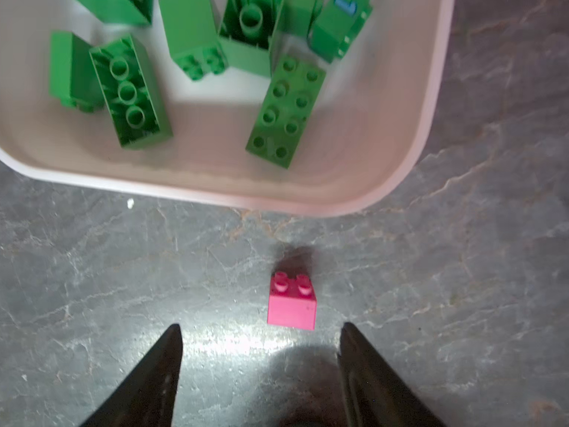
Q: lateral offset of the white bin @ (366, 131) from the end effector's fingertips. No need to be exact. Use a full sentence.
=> Taken left-right from the claw, the white bin @ (366, 131) is located 0.08m right.
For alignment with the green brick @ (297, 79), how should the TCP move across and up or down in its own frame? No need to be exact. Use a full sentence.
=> The alignment correction needed for the green brick @ (297, 79) in the gripper's own frame is 0.03m right and 0.08m up.
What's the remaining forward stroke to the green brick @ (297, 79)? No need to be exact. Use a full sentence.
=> Only counting the approach direction, the green brick @ (297, 79) is forward of the fingertip plane by 0.11m.
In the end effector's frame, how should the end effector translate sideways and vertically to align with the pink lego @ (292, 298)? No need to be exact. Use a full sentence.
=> To line the gripper up with the pink lego @ (292, 298) in its own frame, it should move 0.02m right and 0.04m down.
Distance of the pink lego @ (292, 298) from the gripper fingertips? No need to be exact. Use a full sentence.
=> Right now, the pink lego @ (292, 298) is 0.07m from the gripper tips.
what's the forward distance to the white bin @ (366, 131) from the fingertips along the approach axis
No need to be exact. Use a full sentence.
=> The along-axis distance from the fingertips to the white bin @ (366, 131) works out to 0.11m.
